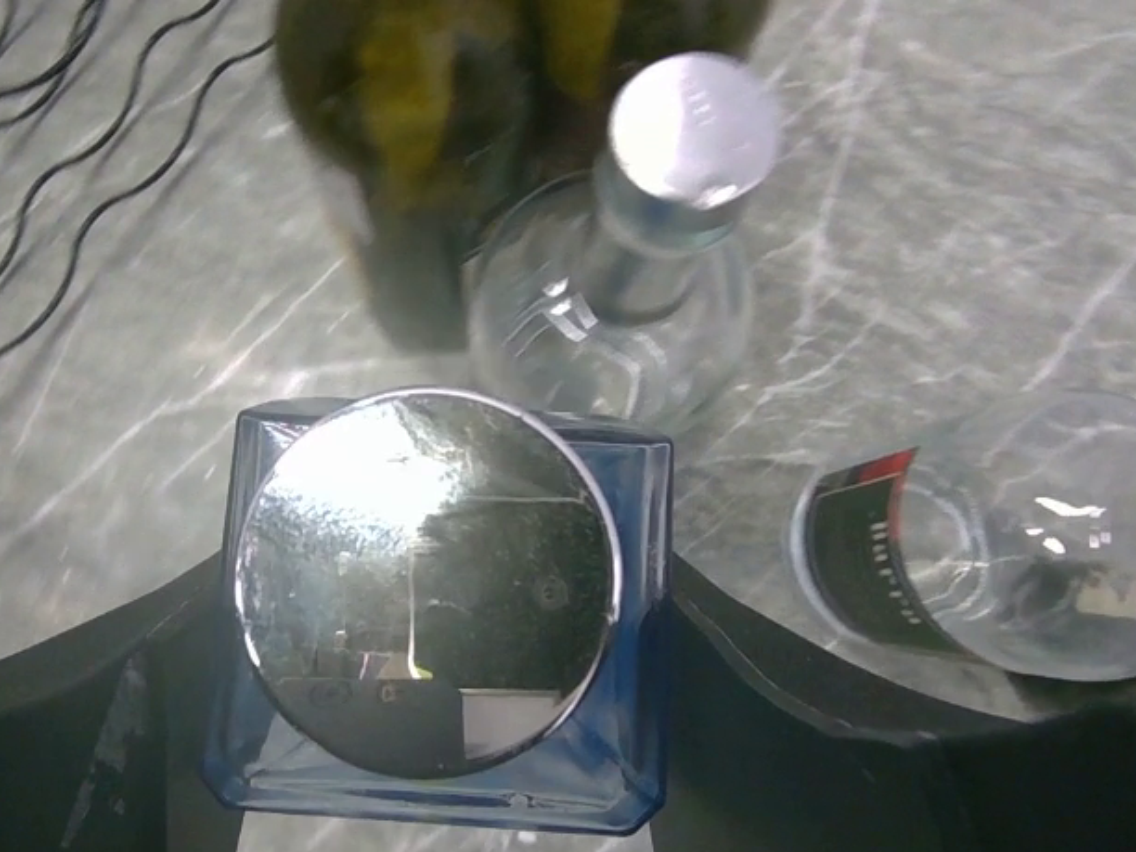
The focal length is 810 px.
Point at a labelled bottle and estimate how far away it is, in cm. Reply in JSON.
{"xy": [1031, 542], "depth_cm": 23.9}
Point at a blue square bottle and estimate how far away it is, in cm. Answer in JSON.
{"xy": [446, 685], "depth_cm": 9.0}
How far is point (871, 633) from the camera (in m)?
0.322
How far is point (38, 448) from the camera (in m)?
0.385
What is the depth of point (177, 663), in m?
0.095
